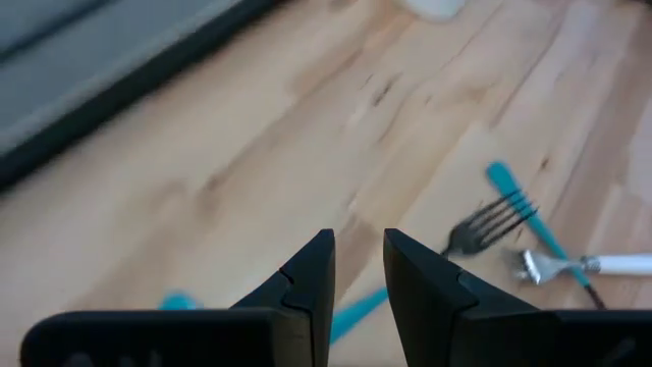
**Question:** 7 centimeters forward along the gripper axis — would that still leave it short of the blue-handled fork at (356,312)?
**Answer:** yes

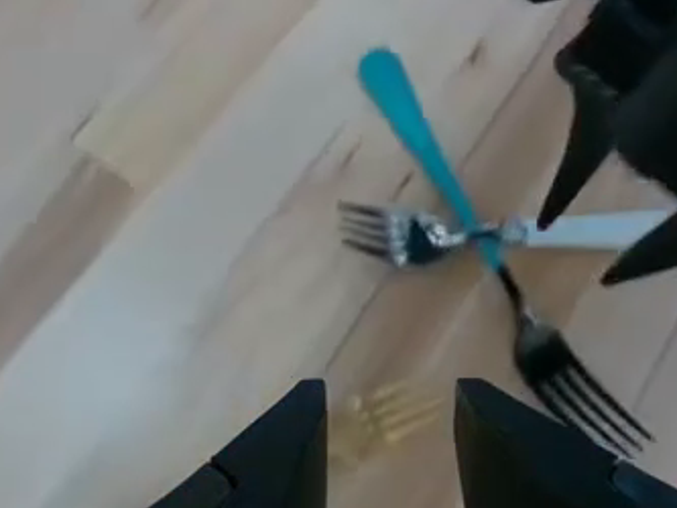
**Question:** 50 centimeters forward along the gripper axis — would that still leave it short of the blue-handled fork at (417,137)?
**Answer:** no

